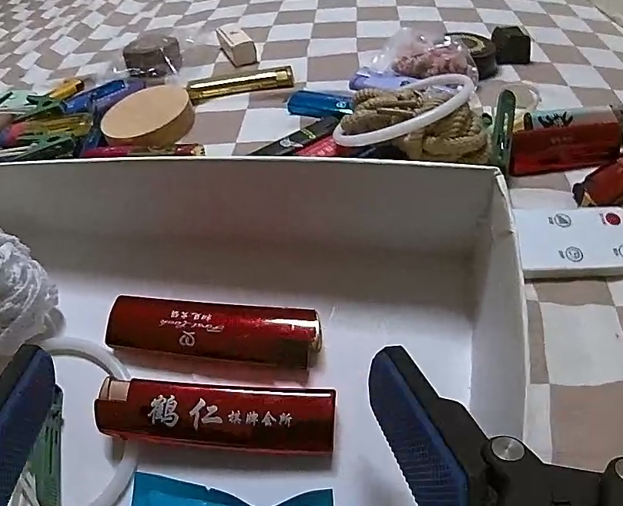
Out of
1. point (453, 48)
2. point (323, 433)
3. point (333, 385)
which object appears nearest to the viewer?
point (323, 433)

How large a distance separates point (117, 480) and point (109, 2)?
63.4cm

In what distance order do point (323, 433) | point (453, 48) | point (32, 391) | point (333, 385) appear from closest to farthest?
point (32, 391) → point (323, 433) → point (333, 385) → point (453, 48)

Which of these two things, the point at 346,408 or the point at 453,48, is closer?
the point at 346,408

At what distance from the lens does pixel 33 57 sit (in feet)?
1.50

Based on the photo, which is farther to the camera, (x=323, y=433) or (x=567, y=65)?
(x=567, y=65)

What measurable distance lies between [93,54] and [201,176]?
0.38 m

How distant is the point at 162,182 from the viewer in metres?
0.18

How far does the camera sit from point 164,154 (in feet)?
0.89

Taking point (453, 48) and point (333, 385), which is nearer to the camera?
point (333, 385)

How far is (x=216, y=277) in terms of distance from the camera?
0.19 m

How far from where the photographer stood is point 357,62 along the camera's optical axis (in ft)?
1.12

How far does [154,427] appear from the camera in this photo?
141 millimetres

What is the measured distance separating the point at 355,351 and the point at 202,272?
7.3cm

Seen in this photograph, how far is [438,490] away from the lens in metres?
0.08

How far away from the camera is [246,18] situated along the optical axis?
438 mm

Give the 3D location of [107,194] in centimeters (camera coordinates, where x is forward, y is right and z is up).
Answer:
(18.5, -8.5, 2.4)

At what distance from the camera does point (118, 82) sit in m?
0.36

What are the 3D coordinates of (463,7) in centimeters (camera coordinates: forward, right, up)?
(40.6, 16.0, 23.3)

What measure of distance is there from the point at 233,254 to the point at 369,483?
0.11m

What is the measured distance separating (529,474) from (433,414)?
2.4cm

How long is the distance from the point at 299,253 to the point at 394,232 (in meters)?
0.04

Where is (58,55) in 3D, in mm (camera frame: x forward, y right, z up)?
(454, -282, 229)
